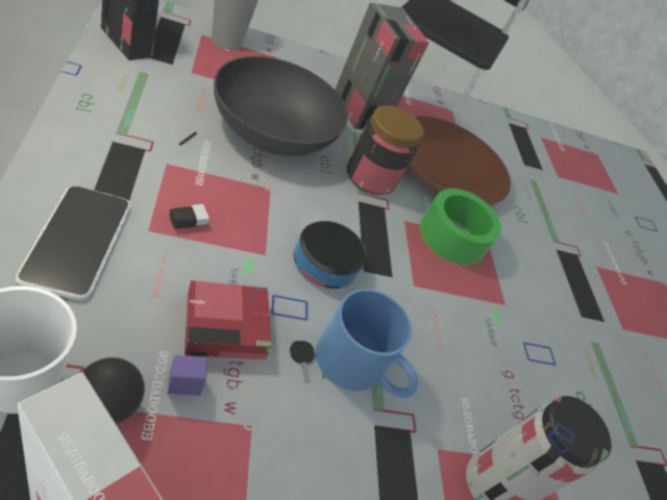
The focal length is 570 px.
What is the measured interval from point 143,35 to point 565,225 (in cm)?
72.3

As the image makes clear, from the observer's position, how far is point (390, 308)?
60.3cm

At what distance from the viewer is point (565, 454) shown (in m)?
0.46

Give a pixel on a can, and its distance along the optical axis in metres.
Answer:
(329, 254), 0.664 metres

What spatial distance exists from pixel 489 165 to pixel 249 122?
41.1 centimetres

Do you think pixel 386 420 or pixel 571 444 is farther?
pixel 386 420

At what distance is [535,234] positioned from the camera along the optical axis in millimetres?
893

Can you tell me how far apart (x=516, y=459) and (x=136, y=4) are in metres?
0.73

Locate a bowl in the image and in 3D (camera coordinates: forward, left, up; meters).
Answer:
(278, 105), at (0.871, 0.084, 0.222)

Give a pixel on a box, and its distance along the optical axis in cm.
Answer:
(379,61), 83.4 cm

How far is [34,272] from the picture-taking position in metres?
0.55

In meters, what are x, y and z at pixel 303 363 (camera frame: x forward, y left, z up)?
(0.595, 0.031, -0.119)

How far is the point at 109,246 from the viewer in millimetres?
601

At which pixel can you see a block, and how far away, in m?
(188, 375), 0.508 m

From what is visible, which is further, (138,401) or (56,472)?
(138,401)

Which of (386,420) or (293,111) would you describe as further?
(293,111)

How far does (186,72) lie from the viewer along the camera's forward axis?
859 mm

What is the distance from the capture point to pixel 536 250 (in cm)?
86.7

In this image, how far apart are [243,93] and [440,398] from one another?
1.705 feet

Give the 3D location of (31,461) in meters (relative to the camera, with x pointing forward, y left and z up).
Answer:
(0.335, 0.179, -0.126)

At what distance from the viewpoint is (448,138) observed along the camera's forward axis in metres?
0.98
